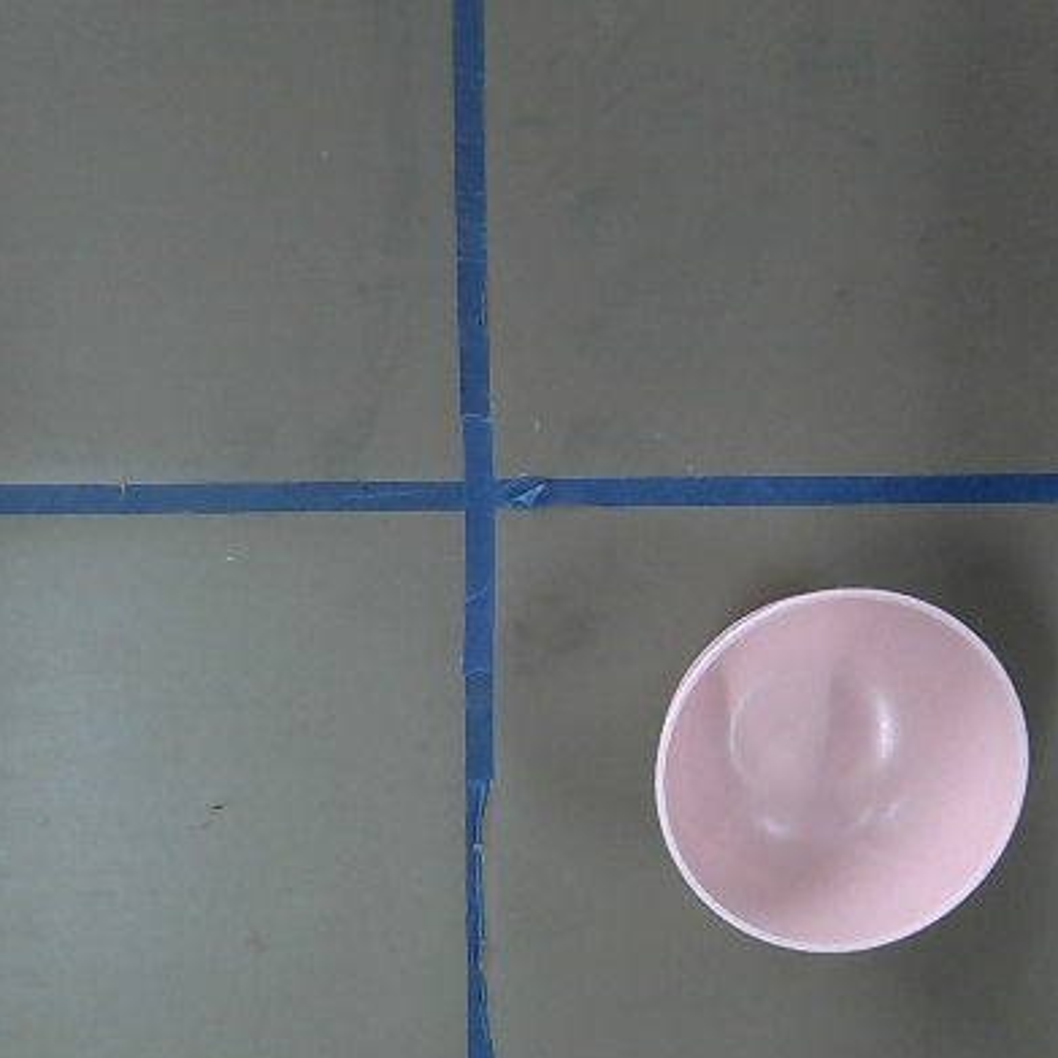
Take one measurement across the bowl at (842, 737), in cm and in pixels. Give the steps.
Actual span ≈ 11.7 cm
Opposite edges: (841, 591), (841, 951)
Apparent span = 951 - 591 = 360 px
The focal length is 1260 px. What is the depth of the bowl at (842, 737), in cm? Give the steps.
Distance = focal length * actual span / apparent span = 1260 * 11.7 / 360 = 41.0 cm
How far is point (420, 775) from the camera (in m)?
0.442
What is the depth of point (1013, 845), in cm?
46.3
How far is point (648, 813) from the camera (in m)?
0.452
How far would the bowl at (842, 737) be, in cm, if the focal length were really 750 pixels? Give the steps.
Distance = focal length * actual span / apparent span = 750 * 11.7 / 360 = 24.4 cm
